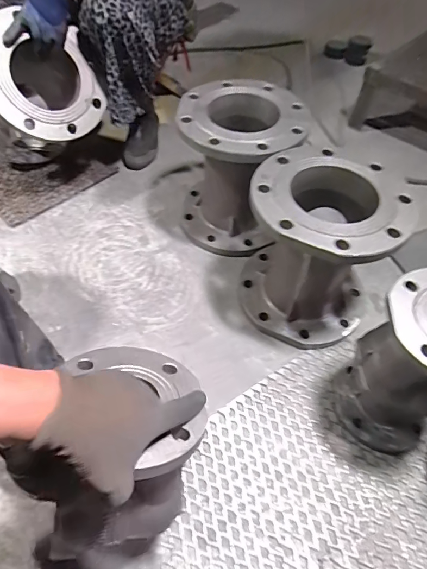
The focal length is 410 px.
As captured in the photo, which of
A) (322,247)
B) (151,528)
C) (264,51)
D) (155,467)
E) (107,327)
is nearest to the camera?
(155,467)

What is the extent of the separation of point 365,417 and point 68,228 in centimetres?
82.5

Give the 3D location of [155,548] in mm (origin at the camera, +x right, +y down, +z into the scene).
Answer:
(-85, 384, 589)

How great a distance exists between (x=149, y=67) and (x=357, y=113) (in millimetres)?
644

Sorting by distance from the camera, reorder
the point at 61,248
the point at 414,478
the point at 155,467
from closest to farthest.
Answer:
1. the point at 155,467
2. the point at 414,478
3. the point at 61,248

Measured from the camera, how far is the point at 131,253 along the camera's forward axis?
3.307ft

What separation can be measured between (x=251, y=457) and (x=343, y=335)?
31.6cm

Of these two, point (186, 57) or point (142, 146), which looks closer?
point (142, 146)

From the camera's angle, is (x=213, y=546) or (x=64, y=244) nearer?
(x=213, y=546)

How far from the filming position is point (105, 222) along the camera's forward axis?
1.067m

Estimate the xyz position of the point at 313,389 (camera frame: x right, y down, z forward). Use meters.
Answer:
(0.196, 0.205, 0.795)

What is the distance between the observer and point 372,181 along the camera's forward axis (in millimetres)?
685

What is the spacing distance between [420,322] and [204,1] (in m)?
1.573

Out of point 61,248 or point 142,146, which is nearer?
point 61,248

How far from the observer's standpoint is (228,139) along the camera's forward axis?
76.9cm

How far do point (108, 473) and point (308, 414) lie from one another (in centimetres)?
49.7

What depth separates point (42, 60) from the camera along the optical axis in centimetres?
92.9

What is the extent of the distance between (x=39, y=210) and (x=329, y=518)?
3.231 feet

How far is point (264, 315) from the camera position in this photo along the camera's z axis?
860mm

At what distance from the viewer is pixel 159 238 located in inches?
40.57

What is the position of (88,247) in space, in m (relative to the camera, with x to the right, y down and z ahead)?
(-0.318, -0.094, 1.029)

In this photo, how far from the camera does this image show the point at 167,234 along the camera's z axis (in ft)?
3.385

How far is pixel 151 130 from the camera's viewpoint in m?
1.151
